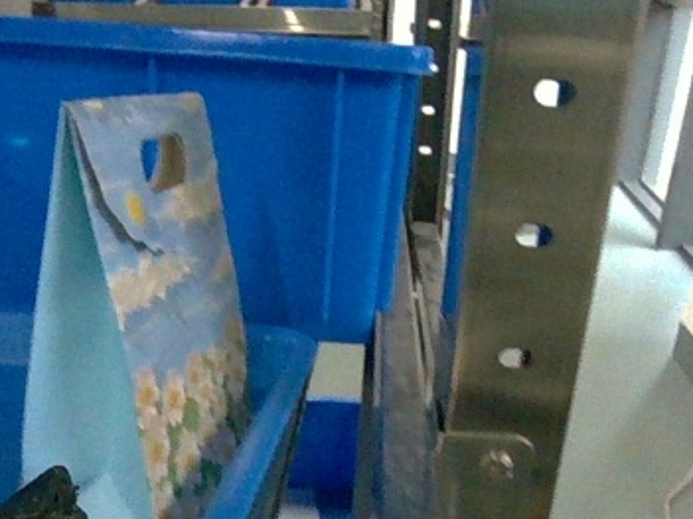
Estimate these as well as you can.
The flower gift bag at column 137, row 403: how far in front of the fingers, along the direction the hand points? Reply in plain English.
About 12.3cm.
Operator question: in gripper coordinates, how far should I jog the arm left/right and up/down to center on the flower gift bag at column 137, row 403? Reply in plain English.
Shift 7.4cm left and 7.6cm down.
